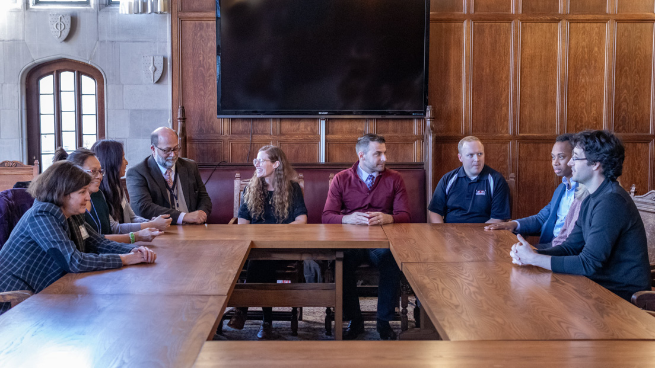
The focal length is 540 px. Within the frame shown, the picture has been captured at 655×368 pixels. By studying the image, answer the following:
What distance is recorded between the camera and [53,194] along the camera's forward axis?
221cm

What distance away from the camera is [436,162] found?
18.1 feet

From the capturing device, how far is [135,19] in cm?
568

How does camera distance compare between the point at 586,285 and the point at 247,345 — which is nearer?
the point at 247,345

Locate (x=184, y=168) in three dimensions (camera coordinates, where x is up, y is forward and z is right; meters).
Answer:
(0.11, 4.00, -1.06)

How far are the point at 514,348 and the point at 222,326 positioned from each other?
2483 millimetres

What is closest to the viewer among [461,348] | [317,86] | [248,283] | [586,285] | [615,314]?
[461,348]

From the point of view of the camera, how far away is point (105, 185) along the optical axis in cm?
322

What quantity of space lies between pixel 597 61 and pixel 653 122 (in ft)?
2.83

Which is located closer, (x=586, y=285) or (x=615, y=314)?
(x=615, y=314)

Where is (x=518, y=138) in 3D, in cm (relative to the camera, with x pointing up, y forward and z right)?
(47, 550, 195)

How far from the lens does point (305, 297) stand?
3.01 metres

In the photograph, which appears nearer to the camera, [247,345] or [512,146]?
[247,345]

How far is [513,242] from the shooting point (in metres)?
2.85

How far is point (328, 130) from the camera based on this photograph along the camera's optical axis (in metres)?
5.51

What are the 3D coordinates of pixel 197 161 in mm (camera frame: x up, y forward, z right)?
(230, 5512, -1325)

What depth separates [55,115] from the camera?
237 inches

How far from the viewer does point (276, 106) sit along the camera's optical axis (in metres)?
5.44

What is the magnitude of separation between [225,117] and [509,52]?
9.69ft

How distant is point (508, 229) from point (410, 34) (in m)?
2.67

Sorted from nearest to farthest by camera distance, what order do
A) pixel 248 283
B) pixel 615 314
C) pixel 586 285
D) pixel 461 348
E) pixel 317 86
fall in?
pixel 461 348 < pixel 615 314 < pixel 586 285 < pixel 248 283 < pixel 317 86

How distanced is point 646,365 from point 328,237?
70.9 inches

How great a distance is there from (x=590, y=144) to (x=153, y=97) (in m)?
4.59
